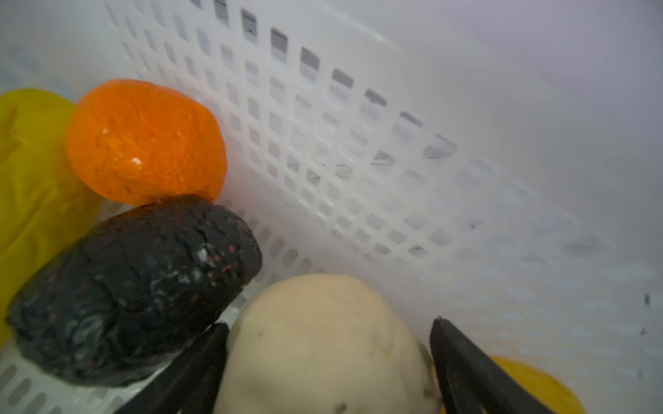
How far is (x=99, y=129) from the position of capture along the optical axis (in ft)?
0.282

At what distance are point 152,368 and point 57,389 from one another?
0.079m

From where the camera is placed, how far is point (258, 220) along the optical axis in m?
0.138

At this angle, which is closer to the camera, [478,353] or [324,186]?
[478,353]

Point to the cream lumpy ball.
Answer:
(323,358)

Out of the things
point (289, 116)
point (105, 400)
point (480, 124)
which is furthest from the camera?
point (105, 400)

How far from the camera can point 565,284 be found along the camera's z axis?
0.222ft

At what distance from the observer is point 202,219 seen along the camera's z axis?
3.31 inches

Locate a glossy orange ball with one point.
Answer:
[143,140]

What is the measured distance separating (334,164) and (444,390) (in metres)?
0.088

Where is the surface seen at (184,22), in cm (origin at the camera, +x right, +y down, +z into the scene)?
(-5.0, -5.8, 8.1)

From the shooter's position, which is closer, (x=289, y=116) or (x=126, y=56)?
(x=289, y=116)

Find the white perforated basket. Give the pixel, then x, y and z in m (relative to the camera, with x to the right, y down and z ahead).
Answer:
(358,161), at (0.011, -0.013, 0.081)

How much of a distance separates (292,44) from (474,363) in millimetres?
102

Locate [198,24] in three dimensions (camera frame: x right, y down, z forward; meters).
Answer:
(-0.043, -0.055, 0.078)

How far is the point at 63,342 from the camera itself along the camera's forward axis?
6.4cm

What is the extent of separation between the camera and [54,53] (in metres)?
0.106

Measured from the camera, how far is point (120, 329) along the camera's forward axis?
0.067 m

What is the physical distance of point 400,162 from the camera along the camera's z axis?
0.237 feet

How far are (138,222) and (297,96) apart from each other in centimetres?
6.8
